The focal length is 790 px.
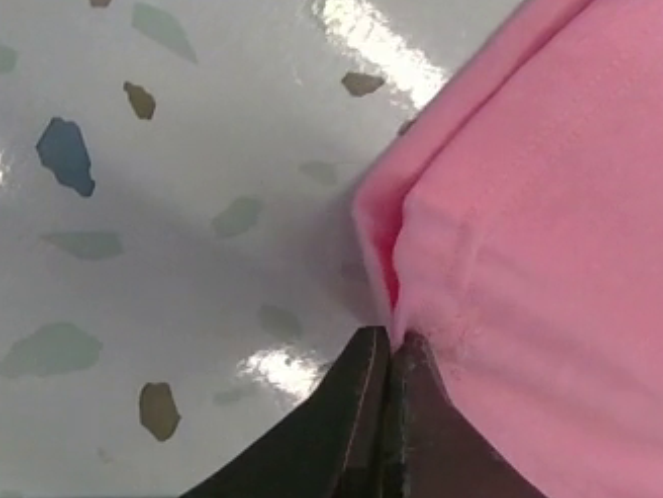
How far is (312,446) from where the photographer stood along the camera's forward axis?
0.092 meters

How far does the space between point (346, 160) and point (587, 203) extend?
0.060m

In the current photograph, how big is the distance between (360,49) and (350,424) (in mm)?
92

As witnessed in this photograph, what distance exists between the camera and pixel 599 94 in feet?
0.579

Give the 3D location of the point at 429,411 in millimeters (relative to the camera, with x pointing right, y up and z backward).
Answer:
(13, -21, -102)

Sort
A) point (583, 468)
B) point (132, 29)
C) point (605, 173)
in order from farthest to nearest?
point (583, 468)
point (605, 173)
point (132, 29)

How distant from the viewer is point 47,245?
165 millimetres

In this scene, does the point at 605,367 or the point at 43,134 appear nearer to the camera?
the point at 43,134

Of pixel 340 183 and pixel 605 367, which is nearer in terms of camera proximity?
pixel 340 183

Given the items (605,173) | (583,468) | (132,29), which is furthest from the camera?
(583,468)

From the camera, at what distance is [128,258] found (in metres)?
0.169

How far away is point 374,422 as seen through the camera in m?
0.101

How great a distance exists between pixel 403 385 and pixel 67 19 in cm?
9.6

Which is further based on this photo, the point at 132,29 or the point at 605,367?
the point at 605,367

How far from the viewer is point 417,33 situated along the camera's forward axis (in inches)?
6.57

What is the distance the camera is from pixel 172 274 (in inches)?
6.74

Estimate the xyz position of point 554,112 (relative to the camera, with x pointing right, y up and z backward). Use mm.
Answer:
(51, 31, -176)

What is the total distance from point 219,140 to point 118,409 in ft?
0.203

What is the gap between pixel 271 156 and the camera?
168 mm

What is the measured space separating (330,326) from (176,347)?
3.3cm

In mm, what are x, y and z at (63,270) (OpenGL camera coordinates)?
(-53, -4, -167)

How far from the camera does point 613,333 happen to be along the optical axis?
19.5 cm
